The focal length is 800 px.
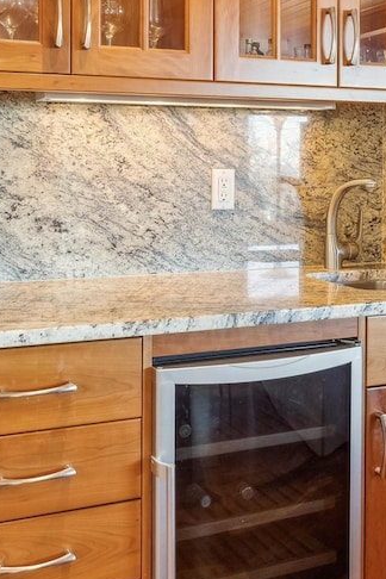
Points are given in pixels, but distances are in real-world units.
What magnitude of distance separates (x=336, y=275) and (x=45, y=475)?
1.13 m

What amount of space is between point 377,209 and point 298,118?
42cm

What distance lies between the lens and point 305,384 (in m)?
1.82

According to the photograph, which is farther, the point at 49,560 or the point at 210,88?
the point at 210,88

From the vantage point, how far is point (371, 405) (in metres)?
1.93

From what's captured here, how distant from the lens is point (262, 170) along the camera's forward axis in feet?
7.95

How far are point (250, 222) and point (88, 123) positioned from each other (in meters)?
0.58

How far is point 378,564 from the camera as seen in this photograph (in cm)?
199

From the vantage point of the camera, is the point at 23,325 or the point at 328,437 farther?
the point at 328,437

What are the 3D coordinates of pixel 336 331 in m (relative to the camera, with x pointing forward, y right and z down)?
(1.86, 0.33, 0.09)

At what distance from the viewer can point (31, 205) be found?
7.05 ft

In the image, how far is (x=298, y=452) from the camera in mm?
1847

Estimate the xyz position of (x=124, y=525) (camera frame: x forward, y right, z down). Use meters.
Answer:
(1.69, -0.14, 0.47)

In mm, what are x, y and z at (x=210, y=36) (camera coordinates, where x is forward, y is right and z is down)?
(1937, 42, -628)

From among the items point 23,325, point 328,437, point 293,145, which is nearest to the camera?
point 23,325

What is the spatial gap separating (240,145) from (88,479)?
1.13 m

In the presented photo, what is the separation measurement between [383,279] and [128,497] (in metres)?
1.10

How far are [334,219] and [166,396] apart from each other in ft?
3.24

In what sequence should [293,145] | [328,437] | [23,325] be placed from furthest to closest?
[293,145], [328,437], [23,325]

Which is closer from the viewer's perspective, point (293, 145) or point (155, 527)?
point (155, 527)

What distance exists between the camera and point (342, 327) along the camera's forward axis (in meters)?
1.87

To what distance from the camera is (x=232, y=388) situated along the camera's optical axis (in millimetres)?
1727

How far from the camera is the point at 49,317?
1.65 meters
